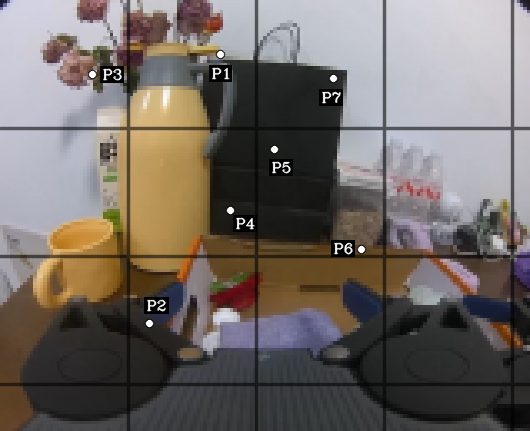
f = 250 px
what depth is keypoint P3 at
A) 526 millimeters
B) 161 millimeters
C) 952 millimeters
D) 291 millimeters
D
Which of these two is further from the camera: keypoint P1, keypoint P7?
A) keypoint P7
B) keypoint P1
B
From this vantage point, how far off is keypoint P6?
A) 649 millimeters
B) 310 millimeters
B
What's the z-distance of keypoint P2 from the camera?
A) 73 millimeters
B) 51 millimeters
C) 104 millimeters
A
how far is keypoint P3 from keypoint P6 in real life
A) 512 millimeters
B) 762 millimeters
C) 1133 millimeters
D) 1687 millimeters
A
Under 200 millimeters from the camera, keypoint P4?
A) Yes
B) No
B
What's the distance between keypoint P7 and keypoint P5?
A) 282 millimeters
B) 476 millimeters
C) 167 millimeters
C
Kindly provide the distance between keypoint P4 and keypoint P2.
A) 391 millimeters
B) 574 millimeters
A
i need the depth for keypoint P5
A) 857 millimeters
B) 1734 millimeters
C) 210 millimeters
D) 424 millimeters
D
